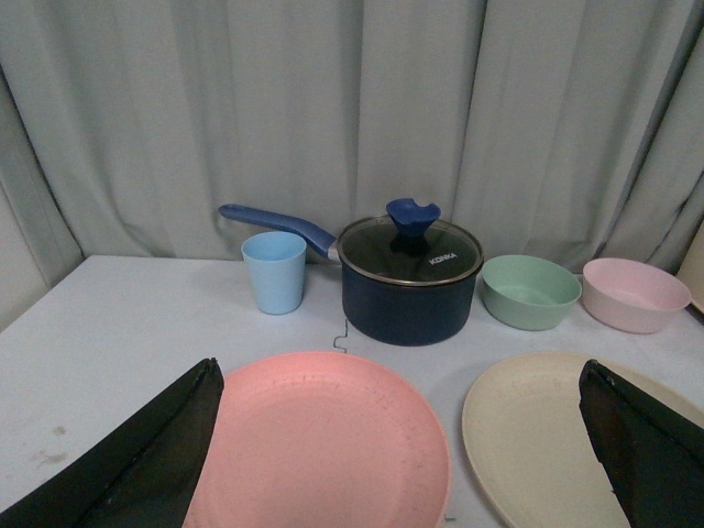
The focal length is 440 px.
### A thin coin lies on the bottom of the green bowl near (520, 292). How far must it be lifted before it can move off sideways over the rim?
4.1 cm.

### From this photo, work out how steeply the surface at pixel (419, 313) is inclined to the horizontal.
85°.

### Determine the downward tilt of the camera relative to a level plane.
31°.

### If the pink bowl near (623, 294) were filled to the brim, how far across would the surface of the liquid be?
11.9 cm.

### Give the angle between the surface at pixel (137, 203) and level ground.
85°.

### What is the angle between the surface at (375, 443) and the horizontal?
6°.

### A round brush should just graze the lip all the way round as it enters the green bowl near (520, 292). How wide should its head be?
11.1 cm.

